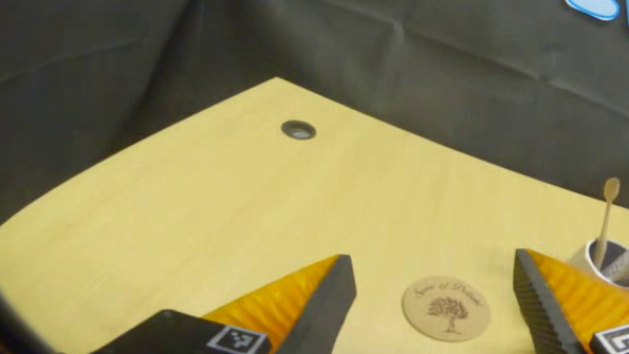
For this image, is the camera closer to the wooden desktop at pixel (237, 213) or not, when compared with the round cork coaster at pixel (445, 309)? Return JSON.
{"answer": false}
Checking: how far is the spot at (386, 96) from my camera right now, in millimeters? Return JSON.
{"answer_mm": 800}
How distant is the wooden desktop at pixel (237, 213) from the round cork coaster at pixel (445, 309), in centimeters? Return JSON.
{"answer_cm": 26.3}
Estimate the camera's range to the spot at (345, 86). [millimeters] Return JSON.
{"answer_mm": 844}
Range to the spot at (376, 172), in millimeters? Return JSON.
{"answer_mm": 545}
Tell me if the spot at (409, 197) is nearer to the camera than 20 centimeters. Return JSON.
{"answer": false}
